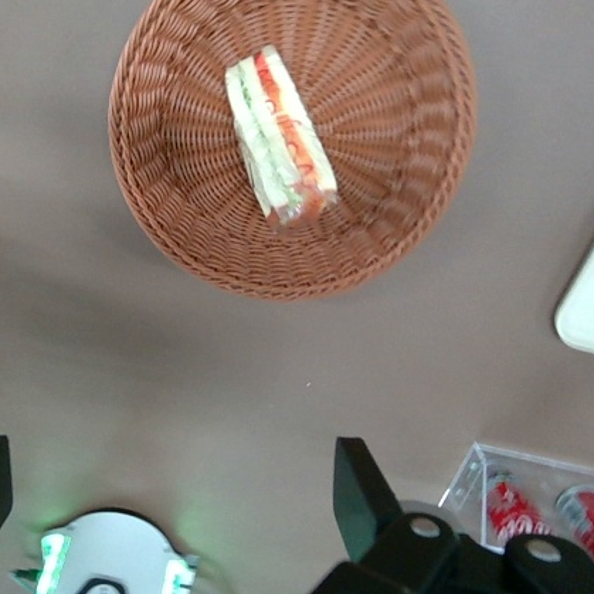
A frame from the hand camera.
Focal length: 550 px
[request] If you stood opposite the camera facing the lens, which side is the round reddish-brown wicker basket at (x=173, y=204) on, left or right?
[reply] Right.
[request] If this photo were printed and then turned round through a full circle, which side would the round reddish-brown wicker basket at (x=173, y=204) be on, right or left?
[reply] Left.
